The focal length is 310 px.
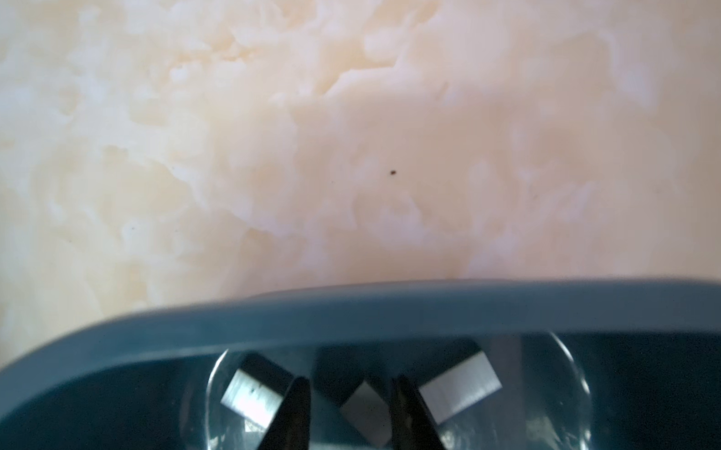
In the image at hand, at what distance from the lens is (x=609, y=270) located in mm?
106

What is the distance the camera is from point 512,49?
10.4cm

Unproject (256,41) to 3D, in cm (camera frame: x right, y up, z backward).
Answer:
(-3.6, 6.0, -10.4)

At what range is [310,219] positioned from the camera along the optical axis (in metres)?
0.11

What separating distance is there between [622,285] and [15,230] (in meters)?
0.17

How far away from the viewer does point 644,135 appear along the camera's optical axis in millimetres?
105

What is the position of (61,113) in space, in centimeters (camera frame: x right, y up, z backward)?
(-10.8, 3.8, -10.4)

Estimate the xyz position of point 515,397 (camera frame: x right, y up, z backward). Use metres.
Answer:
(0.050, -0.052, -0.102)

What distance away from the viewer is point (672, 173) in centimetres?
10.6

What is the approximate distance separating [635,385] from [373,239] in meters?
0.09

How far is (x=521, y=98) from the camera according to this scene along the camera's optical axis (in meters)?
0.10

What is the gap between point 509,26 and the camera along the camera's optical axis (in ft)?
0.34

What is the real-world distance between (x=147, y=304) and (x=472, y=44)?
14.1cm

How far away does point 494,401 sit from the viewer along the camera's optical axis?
0.10 metres

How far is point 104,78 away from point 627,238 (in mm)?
188

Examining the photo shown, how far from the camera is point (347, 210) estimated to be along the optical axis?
0.347 feet

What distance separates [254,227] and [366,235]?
3.9 cm

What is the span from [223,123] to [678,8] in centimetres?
15.6
